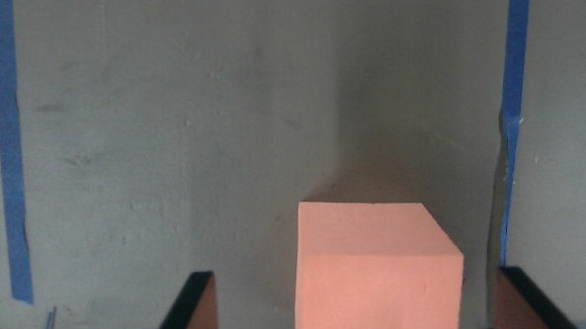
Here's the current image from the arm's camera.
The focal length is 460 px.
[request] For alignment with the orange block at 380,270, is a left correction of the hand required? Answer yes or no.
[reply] no
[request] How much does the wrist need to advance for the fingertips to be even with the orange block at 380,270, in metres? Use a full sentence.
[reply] Looking down the gripper's axis, the fingertips are behind the orange block at 380,270 by 0.007 m.
